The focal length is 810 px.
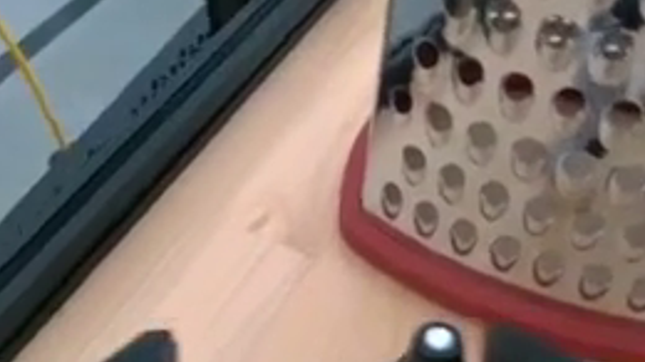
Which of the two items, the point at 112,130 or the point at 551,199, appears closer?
the point at 551,199

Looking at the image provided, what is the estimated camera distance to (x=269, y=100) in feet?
1.061

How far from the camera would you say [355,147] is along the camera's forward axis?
0.289 metres

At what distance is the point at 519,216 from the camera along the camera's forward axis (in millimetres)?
224

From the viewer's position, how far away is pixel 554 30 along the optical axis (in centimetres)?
19.0

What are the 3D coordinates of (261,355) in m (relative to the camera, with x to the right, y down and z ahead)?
(-0.019, 0.053, 0.239)

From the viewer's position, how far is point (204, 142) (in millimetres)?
304

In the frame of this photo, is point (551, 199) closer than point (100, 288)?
Yes

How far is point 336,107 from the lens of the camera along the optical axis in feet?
1.044

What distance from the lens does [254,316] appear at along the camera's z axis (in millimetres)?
249

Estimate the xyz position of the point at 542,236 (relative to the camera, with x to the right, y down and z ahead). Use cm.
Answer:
(5.9, 1.6, 22.5)

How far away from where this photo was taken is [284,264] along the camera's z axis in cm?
26.4

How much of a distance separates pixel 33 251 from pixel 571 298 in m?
0.164

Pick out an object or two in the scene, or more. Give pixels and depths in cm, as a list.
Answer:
- steel box grater (641, 38): 18.3 cm

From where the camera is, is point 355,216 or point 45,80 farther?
point 45,80

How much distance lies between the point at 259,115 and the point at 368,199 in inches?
3.03

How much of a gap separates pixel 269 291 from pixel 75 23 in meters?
1.697

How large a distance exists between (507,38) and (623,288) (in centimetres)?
8.0
